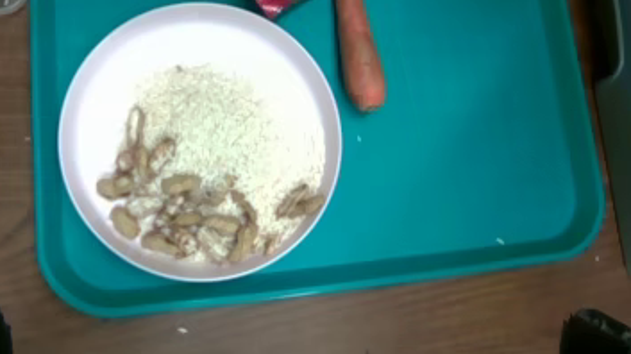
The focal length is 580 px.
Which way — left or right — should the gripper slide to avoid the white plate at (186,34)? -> right
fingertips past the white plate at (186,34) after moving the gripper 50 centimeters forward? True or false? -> true
